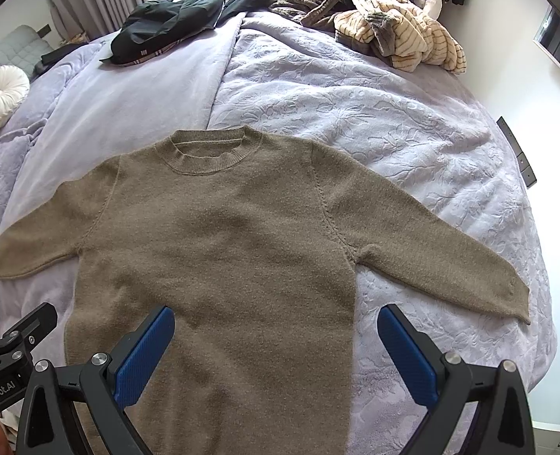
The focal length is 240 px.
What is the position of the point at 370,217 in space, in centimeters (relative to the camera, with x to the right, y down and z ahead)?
(12.6, -1.5, 32.2)

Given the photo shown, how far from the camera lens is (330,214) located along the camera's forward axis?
0.32 meters

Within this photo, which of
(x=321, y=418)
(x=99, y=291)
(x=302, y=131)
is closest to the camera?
(x=321, y=418)

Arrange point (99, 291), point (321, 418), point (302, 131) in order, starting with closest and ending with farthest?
point (321, 418), point (99, 291), point (302, 131)

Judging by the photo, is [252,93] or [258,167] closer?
[258,167]

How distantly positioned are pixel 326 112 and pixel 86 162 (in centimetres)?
46.2

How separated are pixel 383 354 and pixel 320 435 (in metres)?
0.13

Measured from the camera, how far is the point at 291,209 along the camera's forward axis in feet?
1.07

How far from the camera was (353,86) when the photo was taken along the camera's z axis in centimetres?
39.6

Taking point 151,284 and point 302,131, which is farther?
point 302,131

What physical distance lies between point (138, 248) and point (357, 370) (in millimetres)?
326

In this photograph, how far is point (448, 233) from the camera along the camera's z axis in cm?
30.8

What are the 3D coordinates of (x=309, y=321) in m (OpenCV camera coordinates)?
(0.035, 0.110, 0.267)

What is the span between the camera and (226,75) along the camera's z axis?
1.478 feet

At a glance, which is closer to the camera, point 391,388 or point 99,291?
point 391,388

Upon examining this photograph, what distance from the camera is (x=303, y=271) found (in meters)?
0.29

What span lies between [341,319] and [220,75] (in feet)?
1.68

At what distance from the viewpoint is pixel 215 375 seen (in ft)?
0.77

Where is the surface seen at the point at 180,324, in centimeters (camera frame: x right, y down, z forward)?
(-12.0, 11.7, 25.9)

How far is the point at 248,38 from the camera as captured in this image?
493 mm

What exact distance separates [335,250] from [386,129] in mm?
244

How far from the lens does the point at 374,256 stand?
0.964 feet

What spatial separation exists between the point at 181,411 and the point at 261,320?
160mm
